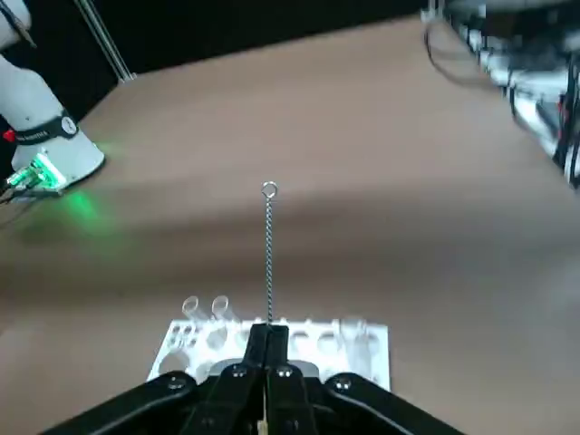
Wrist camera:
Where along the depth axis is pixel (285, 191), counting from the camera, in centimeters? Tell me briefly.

Measured from the camera, pixel (285, 191) is 63.9 cm away.

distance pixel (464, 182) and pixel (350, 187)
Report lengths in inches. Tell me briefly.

The straight-line distance between pixel (464, 182) and pixel (350, 187) is 7.1 in.

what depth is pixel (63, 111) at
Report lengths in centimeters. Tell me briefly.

The z-distance from the camera to pixel (63, 111) is 77.3 cm.

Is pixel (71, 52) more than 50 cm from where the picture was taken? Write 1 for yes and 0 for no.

1

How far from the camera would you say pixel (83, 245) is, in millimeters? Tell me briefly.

The estimated depth of pixel (83, 245) from the camera is 653 mm.

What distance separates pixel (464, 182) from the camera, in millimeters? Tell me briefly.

Pixel (464, 182) is at a depth of 556 mm.

